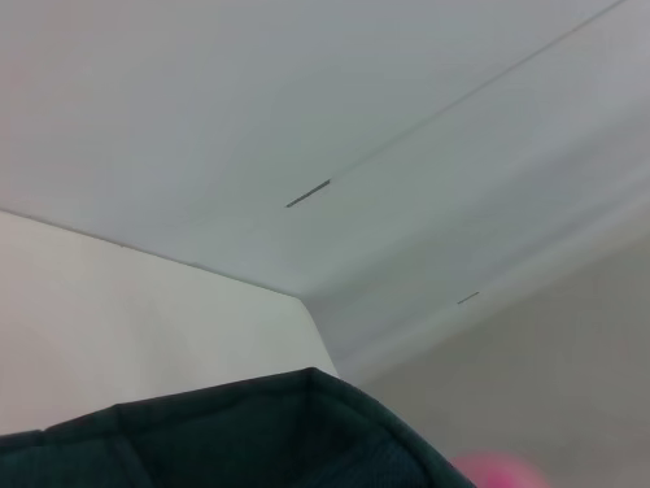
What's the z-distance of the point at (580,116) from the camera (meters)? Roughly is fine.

0.73 m

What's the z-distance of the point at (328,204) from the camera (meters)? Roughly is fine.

0.68 m

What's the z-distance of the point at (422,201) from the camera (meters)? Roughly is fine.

0.77 m

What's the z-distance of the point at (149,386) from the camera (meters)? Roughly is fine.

0.52 m

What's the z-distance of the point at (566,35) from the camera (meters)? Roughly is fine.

0.58 m

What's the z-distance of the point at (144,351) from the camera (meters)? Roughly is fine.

0.54 m

